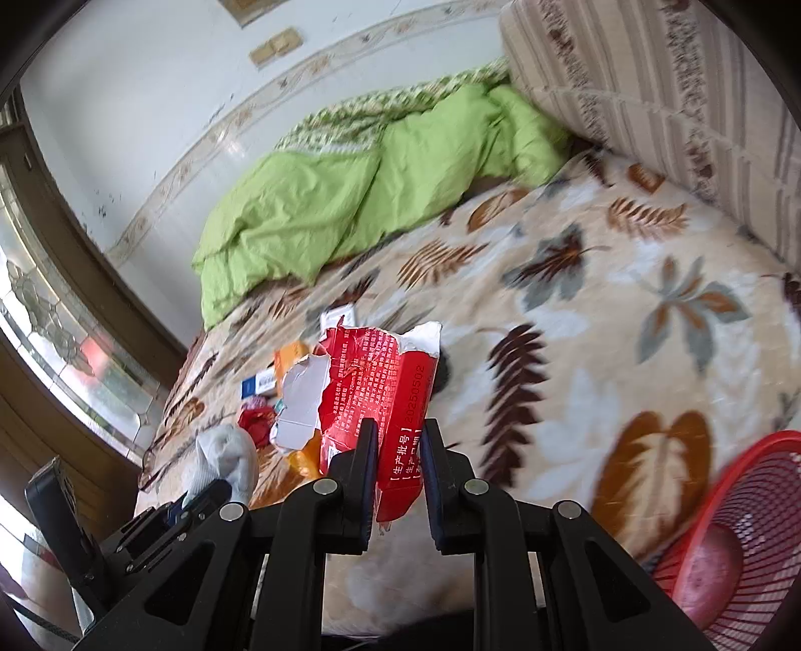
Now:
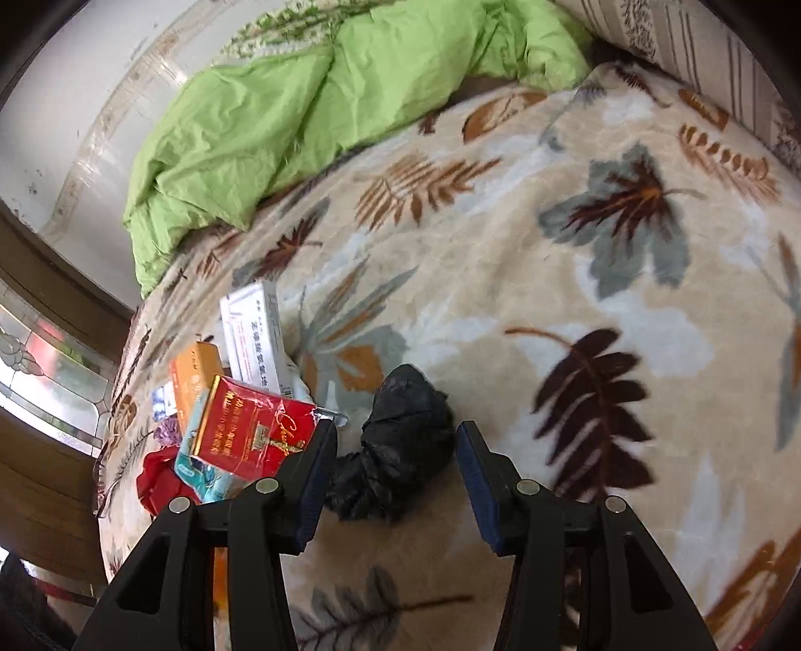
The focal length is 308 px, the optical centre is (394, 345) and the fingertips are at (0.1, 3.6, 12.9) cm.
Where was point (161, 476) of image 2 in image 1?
[252, 427]
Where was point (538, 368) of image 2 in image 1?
[491, 343]
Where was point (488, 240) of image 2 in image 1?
[473, 290]
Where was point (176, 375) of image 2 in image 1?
[279, 359]
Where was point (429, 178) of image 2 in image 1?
[444, 257]
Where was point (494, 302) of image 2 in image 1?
[473, 319]
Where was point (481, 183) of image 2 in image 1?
[474, 260]
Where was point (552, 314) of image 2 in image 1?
[501, 321]
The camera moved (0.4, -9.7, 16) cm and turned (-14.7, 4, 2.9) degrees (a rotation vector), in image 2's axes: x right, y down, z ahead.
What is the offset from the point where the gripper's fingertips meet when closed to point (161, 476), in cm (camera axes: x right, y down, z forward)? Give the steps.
In image 1: (252, 427)
Lens distortion: too large to triangulate
Depth ≈ 19.9 cm
Right of the camera ≈ -21.0 cm
Down from the camera ≈ 11.8 cm
Offset = (right, down, depth) - fingertips = (-21.0, 11.8, 19.9) - (0.1, 3.6, 12.9) = (-21.1, 8.2, 7.0) cm
Between the fingers? no
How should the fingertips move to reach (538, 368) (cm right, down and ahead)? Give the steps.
In image 1: (491, 343)
Lens distortion: small
Without the rotation = (491, 343) rotated by (14.7, -4, -2.9) degrees = (469, 258)
Disparity in y = 258 - 368 = -110 px
Pixels from centre = 258 - 345 = -87 px
Depth = (focal length · move down - pixels from centre · move ahead) / disparity = (308 · (-9.7) - (-87) · 16) / (-110) = (-2987.6 - (-1392)) / (-110) = -1595.6 / (-110) = 14.5 cm
Right of the camera ≈ 7.3 cm
Down from the camera ≈ 1.2 cm
Offset = (right, down, depth) - fingertips = (7.3, 1.2, 14.5) - (0.1, 3.6, 12.9) = (7.2, -2.4, 1.6) cm
Between the fingers? no
